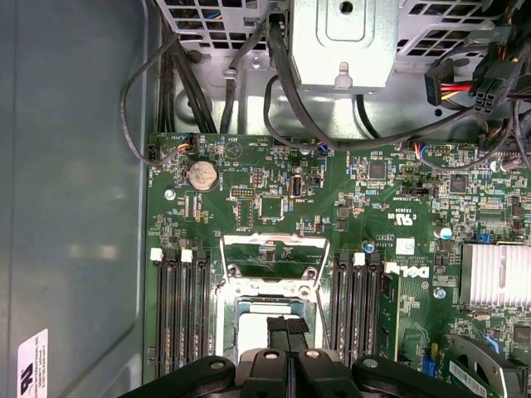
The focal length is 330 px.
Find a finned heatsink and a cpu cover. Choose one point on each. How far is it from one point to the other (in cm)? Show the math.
Finned heatsink: at (497, 278), depth: about 22.3 cm
Cpu cover: at (270, 287), depth: about 22.5 cm
Difference across the image: about 15.6 cm
Depth difference = 22.5 - 22.3 = 0.2 cm
Distance = sqrt(difference across the image^2 + depth difference^2) = sqrt(15.6^2 + 0.2^2) = 15.6 cm
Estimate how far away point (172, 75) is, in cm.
24.5
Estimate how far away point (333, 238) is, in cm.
23.3
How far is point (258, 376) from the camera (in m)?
0.090
